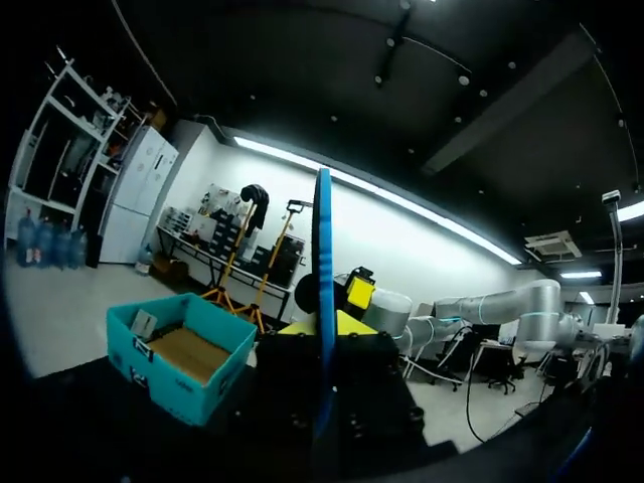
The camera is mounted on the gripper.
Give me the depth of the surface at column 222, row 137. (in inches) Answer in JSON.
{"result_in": 130.4}
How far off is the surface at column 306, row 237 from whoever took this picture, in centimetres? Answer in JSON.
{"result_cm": 309.0}
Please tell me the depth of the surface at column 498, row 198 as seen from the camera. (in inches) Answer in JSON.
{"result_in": 116.4}
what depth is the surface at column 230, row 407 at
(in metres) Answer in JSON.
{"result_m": 0.362}
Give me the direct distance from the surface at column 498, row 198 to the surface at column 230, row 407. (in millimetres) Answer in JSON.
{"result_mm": 4469}
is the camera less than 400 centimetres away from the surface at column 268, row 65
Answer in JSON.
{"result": true}
